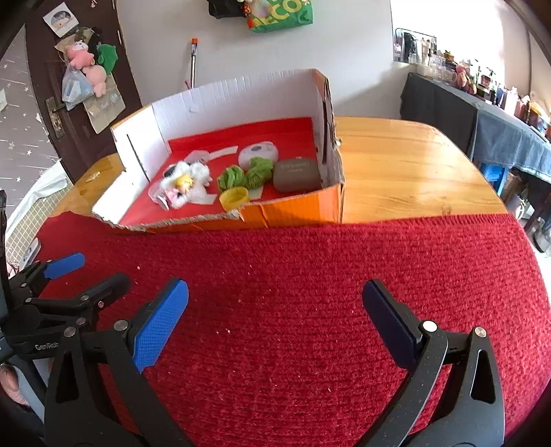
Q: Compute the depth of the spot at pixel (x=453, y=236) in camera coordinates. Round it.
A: 0.15 meters
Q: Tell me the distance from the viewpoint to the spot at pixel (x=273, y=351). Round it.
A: 0.12 meters
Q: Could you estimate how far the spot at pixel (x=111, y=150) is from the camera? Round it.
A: 1.07 meters
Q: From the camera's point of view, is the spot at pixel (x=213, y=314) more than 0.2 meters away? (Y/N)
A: N
